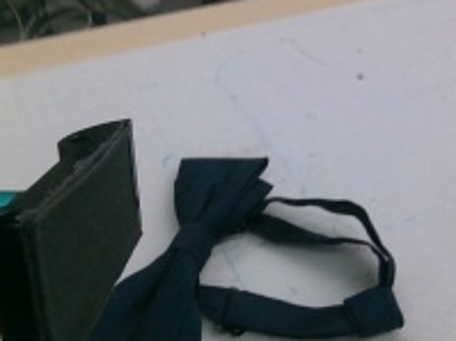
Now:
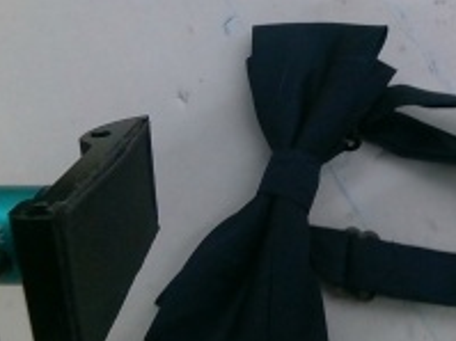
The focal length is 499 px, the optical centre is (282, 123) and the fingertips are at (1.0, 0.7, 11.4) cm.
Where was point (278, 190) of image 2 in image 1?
[180, 245]
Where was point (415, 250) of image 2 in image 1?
[277, 302]
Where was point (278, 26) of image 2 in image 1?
[198, 159]
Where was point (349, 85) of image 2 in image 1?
[238, 190]
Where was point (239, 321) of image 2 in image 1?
[138, 330]
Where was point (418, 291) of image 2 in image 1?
[276, 328]
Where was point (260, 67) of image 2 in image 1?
[181, 181]
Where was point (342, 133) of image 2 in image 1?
[232, 221]
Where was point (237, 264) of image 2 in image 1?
[143, 295]
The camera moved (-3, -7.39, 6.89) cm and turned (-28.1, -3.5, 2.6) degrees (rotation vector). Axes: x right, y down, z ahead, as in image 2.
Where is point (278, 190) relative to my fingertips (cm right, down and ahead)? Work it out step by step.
Match in image 1: (180, 245)
Lens distortion: small
With the camera's turn undone = (180, 245) rotated by (28.1, 3.5, -2.6) degrees = (212, -1)
Disparity in y = -1 - 190 = -191 px
Pixels from centre = -1 - 123 = -124 px
Depth = (focal length * move down - pixels from centre * move ahead) / disparity = (499 * (-7.39) - (-124) * 6.89) / (-191) = (-3687.61 - (-854.36)) / (-191) = -2833.25 / (-191) = 14.8 cm
Right of the camera = (x - centre x) * depth / focal length = (278 - 282) * 14.8 / 499 = -0.1 cm
Down from the camera = (y - centre y) * depth / focal length = (190 - 123) * 14.8 / 499 = 2.0 cm
From the fingertips = (right, down, depth) - fingertips = (-0.1, 2.0, 14.8) - (1.0, 0.7, 11.4) = (-1.1, 1.3, 3.4) cm
Between the fingers? no
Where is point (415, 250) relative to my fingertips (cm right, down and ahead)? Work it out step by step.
Match in image 1: (277, 302)
Lens distortion: small
With the camera's turn undone = (277, 302) rotated by (28.1, 3.5, -2.6) degrees = (310, 49)
Disparity in y = 49 - 250 = -201 px
Pixels from centre = 49 - 123 = -74 px
Depth = (focal length * move down - pixels from centre * move ahead) / disparity = (499 * (-7.39) - (-74) * 6.89) / (-201) = (-3687.61 - (-509.86)) / (-201) = -3177.75 / (-201) = 15.8 cm
Right of the camera = (x - centre x) * depth / focal length = (415 - 282) * 15.8 / 499 = 4.2 cm
Down from the camera = (y - centre y) * depth / focal length = (250 - 123) * 15.8 / 499 = 4.0 cm
From the fingertips = (right, down, depth) - fingertips = (4.2, 4.0, 15.8) - (1.0, 0.7, 11.4) = (3.2, 3.3, 4.4) cm
Between the fingers? no
